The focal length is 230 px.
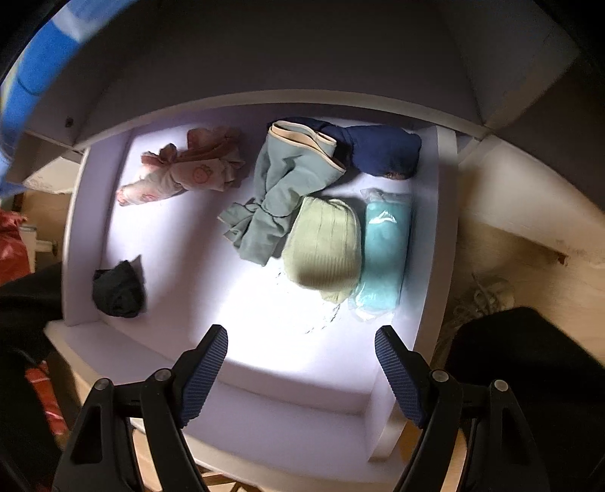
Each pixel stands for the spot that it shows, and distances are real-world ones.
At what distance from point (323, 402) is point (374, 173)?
0.228m

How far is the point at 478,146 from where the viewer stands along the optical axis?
119mm

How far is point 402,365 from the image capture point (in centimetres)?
8.0

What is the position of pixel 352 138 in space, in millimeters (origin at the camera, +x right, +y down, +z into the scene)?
(43, -104, 172)

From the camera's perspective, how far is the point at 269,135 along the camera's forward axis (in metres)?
0.145

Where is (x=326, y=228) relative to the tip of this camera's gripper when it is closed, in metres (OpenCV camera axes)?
(0.017, -0.061, 0.037)

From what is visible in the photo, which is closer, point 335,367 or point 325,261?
point 325,261

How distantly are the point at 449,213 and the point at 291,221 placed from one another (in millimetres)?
126

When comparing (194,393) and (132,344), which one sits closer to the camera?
(194,393)

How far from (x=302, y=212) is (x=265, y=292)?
0.282 ft

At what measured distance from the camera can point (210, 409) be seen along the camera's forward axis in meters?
0.178

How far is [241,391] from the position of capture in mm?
219

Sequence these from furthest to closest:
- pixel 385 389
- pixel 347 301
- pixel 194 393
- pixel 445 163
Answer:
pixel 347 301 > pixel 385 389 > pixel 445 163 > pixel 194 393

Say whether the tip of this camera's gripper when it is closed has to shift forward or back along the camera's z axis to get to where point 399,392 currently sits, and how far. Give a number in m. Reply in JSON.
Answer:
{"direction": "back", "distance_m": 0.052}

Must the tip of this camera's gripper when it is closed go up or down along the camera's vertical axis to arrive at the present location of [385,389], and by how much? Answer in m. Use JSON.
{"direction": "down", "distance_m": 0.068}

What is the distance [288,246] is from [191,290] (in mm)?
128

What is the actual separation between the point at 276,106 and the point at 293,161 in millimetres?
124

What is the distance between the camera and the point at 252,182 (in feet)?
0.727

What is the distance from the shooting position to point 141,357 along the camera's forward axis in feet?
0.736

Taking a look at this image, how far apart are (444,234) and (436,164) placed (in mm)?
51

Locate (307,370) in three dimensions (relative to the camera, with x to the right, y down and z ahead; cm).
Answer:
(0.6, 10.7, 21.2)

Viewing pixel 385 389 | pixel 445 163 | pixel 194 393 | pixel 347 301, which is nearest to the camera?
pixel 194 393

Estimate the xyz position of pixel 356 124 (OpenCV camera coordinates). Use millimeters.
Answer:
(56, -142, 204)

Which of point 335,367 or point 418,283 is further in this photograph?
point 335,367

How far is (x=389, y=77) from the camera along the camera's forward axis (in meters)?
0.111

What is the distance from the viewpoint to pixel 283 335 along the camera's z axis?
0.215 meters

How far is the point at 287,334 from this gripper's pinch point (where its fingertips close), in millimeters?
93
